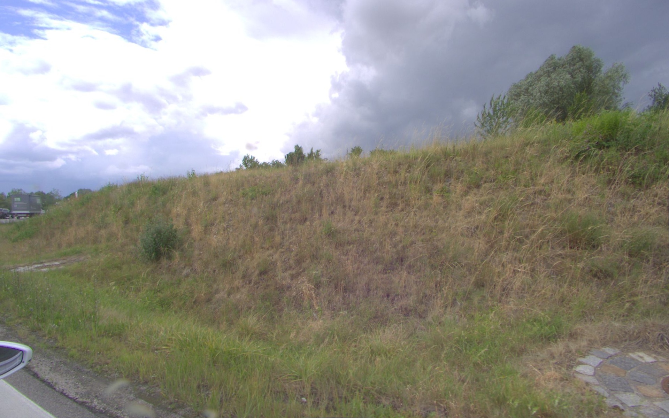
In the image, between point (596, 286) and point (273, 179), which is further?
point (273, 179)

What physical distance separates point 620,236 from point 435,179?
3.87 m

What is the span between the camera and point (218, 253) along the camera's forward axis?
29.2 ft

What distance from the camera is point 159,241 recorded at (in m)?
9.62

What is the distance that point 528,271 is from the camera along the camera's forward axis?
17.2 ft

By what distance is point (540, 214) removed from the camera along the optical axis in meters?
6.33

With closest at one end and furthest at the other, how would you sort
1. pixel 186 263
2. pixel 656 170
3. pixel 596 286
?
pixel 596 286 < pixel 656 170 < pixel 186 263

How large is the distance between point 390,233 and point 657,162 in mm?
5158

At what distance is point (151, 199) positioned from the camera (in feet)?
49.1

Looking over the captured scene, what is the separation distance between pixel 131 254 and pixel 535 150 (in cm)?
1161

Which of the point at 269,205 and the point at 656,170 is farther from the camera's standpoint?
the point at 269,205

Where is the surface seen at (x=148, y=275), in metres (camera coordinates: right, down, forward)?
(-4.91, 1.51, 9.01)

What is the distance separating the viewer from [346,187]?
30.9 ft

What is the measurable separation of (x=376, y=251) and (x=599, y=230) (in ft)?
12.1

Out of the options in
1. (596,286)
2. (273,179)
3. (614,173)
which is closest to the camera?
(596,286)

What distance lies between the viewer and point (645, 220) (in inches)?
217

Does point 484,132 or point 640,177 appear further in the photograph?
point 484,132

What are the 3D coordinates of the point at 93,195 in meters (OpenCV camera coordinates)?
(-15.48, -1.22, 21.93)

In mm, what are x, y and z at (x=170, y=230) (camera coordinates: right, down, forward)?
(-4748, 413, 9861)

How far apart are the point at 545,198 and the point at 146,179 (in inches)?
708

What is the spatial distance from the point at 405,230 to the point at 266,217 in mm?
4295

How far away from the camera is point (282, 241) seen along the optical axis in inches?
331

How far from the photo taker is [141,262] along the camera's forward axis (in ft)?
31.8
